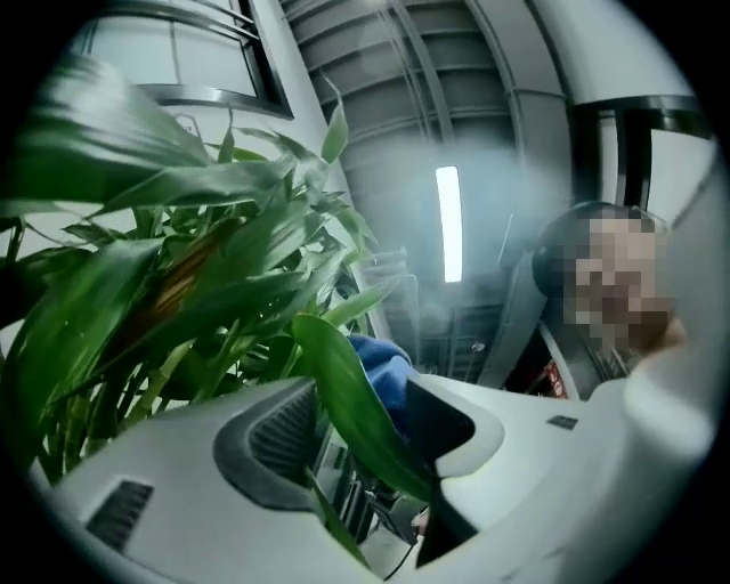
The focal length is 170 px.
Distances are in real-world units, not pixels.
How far would I have to move to get from pixel (395, 330) to pixel (478, 303) in a straight line? 1.57 m
How far would I have to move to get from pixel (467, 193) to pixel (462, 155) in a straight line? 0.44 m
How far would I have to move to get from pixel (467, 252) to pixel (396, 156) in a straight line? 1.53 m
What's the z-distance of pixel (467, 252) from the camera? 2.14 m
Of pixel (478, 303) and pixel (396, 156), which one is farther from the camera? pixel (478, 303)
